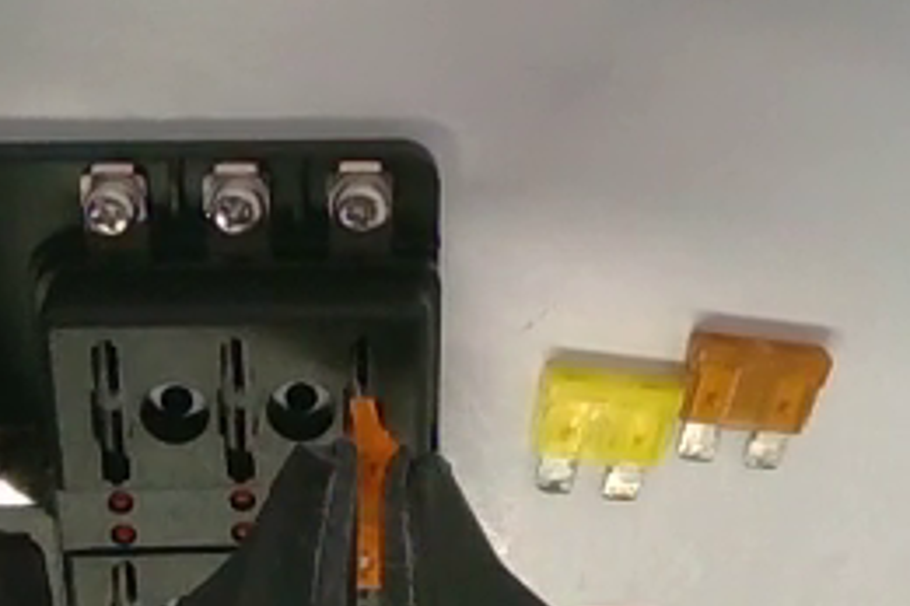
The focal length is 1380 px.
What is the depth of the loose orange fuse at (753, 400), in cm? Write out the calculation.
Actual size ≈ 1.8 cm
Edges: (686, 393), (814, 407)
Size in pixels = √((814 − 686)² + (407 − 393)²) = 129 px
Distance = focal length × actual size ÷ size in pixels = 1380 × 1.8 ÷ 129 = 19.3 cm
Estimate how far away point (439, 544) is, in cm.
11.0
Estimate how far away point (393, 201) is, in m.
0.17
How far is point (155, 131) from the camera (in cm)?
17.0
